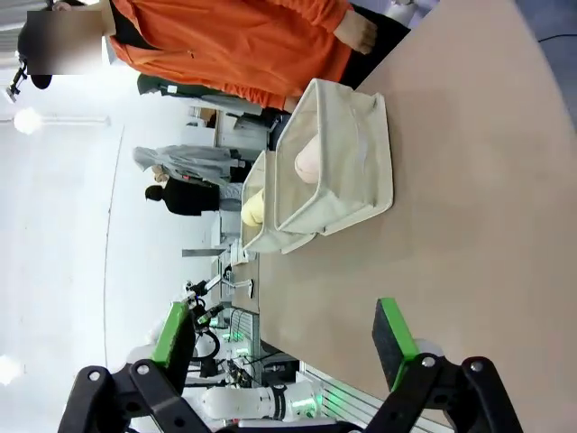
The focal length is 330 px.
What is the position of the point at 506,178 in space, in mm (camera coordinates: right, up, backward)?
(239, 49, -303)

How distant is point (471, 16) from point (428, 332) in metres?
0.438

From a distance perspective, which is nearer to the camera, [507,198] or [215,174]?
[507,198]

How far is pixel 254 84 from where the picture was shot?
0.852 meters

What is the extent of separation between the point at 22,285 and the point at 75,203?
1.565 m

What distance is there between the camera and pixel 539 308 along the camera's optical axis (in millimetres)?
250

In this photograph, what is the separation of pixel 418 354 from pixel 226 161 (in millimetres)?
2702

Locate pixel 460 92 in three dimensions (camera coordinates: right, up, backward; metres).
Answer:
(0.225, 0.171, -0.366)

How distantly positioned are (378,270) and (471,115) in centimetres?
29.5

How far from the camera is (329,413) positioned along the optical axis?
0.927 metres

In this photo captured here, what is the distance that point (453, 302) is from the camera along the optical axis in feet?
1.206

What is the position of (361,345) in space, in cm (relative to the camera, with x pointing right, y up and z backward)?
(13.2, -22.7, -56.4)

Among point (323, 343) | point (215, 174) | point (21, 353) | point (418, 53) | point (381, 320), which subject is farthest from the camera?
point (21, 353)

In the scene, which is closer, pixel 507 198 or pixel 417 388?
pixel 417 388

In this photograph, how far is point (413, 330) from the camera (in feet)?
1.425

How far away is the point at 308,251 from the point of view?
2.738 ft

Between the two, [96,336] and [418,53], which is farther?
[96,336]

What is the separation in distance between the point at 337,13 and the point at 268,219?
513 mm

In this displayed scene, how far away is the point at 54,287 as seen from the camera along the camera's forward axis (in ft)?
13.084

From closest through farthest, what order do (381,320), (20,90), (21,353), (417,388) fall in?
(417,388)
(381,320)
(21,353)
(20,90)

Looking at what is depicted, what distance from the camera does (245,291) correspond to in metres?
2.453

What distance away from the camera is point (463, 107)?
14.28 inches

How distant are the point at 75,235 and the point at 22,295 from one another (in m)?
1.328
